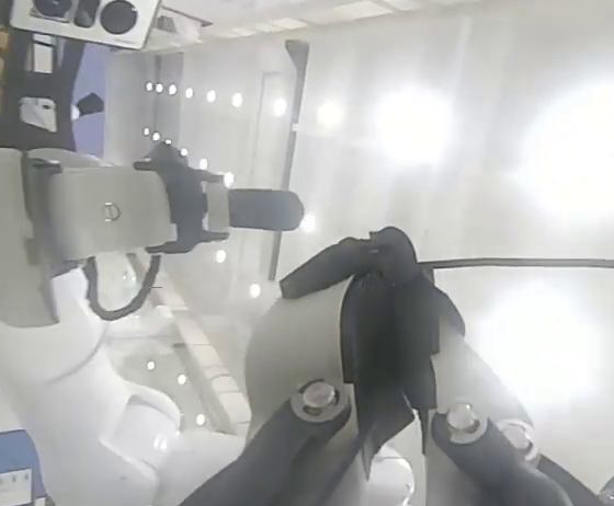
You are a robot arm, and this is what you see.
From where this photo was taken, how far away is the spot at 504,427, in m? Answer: 0.084
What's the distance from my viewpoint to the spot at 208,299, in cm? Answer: 786.9
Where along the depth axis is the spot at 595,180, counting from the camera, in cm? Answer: 410.7
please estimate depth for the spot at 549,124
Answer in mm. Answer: 4474
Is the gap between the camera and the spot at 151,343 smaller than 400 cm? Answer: no
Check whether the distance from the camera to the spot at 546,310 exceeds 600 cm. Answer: no
